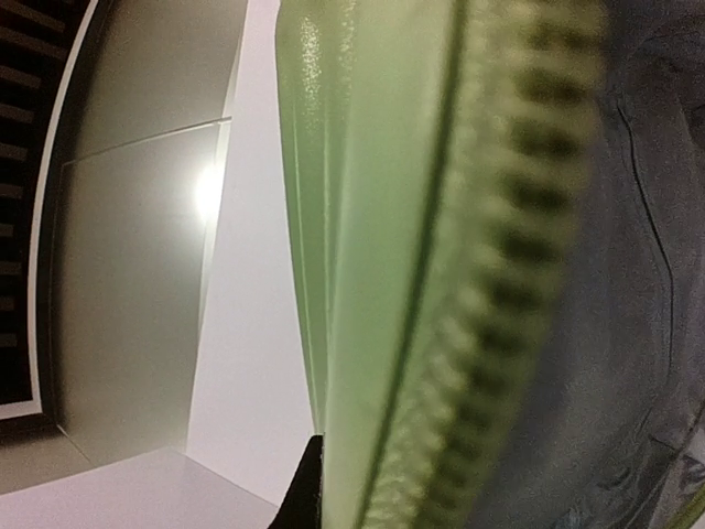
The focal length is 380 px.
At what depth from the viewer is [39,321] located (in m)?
1.060

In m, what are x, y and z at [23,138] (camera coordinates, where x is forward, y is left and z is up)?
(1.043, 1.242, 0.467)

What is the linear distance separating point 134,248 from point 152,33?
2.173 feet

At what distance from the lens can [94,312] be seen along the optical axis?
876 millimetres

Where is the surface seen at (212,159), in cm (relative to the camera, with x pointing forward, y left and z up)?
(68.1, 25.2, 19.1)

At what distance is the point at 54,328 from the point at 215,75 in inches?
40.37

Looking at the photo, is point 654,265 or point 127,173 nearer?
point 654,265

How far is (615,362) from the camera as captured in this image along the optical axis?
0.308 m

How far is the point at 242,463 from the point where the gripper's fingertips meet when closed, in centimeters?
53.9

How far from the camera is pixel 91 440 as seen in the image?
886mm

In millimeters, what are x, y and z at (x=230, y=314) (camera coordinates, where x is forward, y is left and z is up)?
(564, 174, -89)

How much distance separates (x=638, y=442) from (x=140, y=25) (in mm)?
1516

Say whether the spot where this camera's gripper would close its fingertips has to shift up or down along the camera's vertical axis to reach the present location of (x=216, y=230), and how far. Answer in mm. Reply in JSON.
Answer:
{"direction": "up", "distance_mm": 97}

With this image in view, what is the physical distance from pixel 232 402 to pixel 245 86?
0.532 m

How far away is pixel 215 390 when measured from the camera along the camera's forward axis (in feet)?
1.860

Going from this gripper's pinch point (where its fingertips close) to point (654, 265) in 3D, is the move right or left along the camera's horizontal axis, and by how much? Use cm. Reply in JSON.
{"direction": "right", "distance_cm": 32.9}

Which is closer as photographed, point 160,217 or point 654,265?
point 654,265

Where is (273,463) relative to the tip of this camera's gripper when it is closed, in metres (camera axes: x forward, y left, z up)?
(0.408, 0.102, -0.257)

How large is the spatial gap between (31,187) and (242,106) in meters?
1.132

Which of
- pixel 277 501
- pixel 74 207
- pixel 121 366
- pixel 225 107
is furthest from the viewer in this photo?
pixel 74 207

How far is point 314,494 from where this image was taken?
66 millimetres

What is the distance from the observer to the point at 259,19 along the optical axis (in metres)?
0.601

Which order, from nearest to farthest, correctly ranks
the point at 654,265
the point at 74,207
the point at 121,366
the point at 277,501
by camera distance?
the point at 654,265 → the point at 277,501 → the point at 121,366 → the point at 74,207

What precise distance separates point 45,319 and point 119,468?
3.041ft

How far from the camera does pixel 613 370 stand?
30.8 centimetres

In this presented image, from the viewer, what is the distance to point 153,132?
79.4 cm

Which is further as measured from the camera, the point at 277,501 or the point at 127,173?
the point at 127,173
